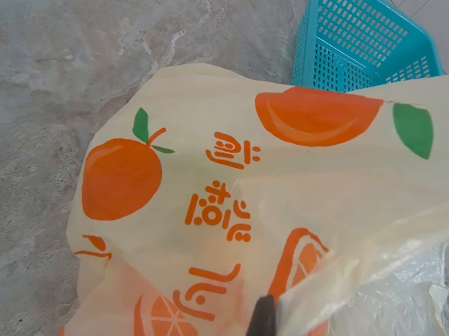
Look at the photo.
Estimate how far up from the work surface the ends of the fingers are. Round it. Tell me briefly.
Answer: The drop is 8 inches.
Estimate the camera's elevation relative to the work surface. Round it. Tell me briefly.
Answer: It's 12 inches up.
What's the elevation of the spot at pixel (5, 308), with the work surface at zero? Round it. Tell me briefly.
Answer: Its height is 0 inches.
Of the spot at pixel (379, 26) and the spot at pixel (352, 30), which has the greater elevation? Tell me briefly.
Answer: The spot at pixel (379, 26) is higher.
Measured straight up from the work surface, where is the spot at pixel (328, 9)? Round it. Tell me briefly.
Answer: It's 2 inches up.
